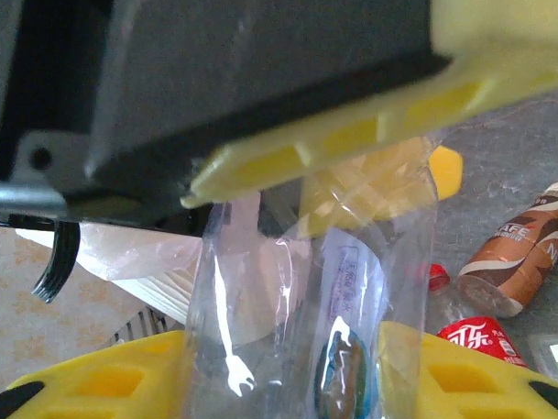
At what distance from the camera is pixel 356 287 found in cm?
7.5

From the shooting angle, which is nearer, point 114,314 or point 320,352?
point 320,352

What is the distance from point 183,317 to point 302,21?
467mm

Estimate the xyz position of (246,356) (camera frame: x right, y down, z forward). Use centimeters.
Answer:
(-0.7, 3.0, 7.3)

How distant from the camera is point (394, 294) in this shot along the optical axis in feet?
0.24

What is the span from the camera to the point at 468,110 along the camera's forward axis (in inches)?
1.88

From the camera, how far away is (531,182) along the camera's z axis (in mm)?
428

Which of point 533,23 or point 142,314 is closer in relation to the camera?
point 533,23

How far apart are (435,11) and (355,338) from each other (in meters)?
0.06

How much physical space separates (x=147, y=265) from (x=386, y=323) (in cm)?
29.8

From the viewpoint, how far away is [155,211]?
61 mm

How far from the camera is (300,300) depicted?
0.08 metres

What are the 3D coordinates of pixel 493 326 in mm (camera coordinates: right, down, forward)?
(180, 98, 296)

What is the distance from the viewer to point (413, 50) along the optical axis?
0.099 feet

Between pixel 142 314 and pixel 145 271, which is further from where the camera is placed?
pixel 142 314

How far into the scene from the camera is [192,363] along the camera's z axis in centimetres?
7.3

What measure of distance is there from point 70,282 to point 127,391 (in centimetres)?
64.9

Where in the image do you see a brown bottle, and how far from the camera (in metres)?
(513, 256), 0.321 metres
